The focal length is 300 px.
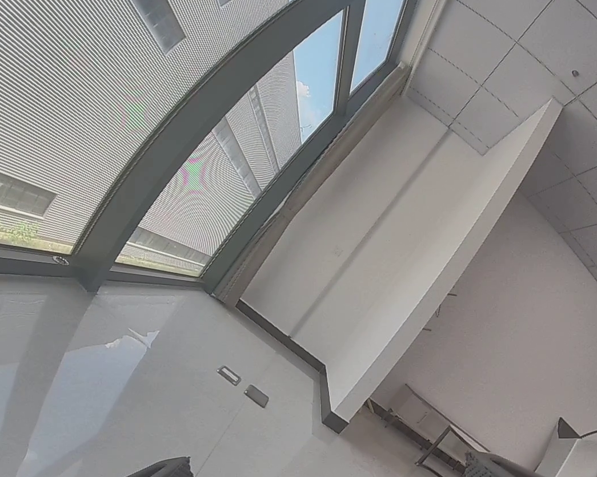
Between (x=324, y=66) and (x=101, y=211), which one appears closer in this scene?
(x=101, y=211)

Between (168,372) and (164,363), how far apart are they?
0.047 m

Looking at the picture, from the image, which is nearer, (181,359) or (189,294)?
(181,359)

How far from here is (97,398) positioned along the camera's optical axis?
60.0cm

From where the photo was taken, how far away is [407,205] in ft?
9.466

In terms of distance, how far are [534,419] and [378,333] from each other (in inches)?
100.28

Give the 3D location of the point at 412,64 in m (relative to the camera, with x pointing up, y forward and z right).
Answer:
(1.758, 2.689, 1.067)

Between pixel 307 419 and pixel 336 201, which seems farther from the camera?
pixel 336 201

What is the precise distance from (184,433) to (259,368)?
966 mm

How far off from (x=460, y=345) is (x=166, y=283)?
2.707 metres

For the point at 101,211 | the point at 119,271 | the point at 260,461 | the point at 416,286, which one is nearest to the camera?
the point at 260,461

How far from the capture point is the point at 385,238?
2833mm

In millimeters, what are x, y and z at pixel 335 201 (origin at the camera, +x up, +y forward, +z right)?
(371, 2948, 354)

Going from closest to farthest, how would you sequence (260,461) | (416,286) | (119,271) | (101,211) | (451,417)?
(260,461)
(101,211)
(119,271)
(416,286)
(451,417)

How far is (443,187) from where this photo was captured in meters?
2.887

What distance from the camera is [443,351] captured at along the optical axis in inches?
100.86

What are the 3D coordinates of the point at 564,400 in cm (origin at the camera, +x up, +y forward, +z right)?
(-170.7, 232.2, 316.2)

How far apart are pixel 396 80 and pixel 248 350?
108.71 inches

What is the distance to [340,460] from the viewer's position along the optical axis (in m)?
1.133

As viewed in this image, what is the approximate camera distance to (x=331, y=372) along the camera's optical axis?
7.271 ft

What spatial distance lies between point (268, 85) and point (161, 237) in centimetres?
105.9

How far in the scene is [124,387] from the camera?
2.355 feet

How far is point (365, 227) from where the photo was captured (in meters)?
2.876
